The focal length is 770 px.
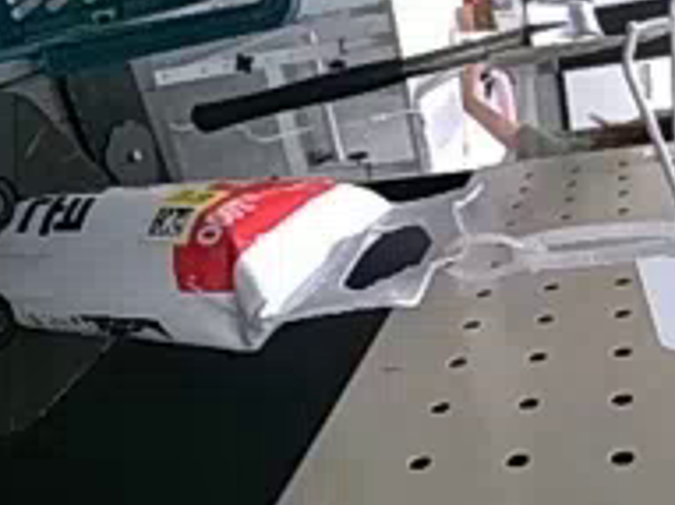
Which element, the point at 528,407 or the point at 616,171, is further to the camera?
the point at 616,171

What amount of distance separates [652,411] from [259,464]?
123 millimetres

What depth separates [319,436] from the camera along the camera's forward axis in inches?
9.97

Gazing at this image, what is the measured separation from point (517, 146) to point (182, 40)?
1.708 metres

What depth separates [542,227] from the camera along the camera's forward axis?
381mm

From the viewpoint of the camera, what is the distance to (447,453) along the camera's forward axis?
0.226m

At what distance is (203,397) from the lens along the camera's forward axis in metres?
0.299

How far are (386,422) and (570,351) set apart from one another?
0.228 ft

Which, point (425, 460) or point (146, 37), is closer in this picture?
point (425, 460)

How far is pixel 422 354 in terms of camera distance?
0.288 metres

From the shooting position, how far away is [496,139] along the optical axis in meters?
1.896

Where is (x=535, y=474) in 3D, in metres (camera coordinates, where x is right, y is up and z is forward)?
(0.055, -0.062, 0.207)

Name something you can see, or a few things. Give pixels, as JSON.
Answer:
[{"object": "white tie", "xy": [591, 252]}]

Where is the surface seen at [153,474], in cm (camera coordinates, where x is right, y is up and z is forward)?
(-5.8, -7.2, 25.7)

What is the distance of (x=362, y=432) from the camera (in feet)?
0.815

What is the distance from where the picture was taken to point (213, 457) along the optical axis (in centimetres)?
25.9

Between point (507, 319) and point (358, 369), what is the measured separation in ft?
0.200
